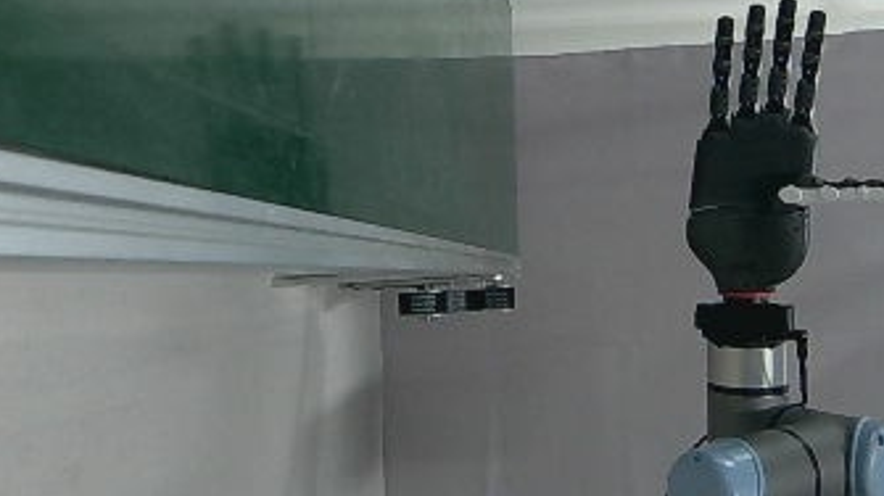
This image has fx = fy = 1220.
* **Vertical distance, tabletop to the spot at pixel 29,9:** 0.0 centimetres.
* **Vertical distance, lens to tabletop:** 10.5 centimetres.
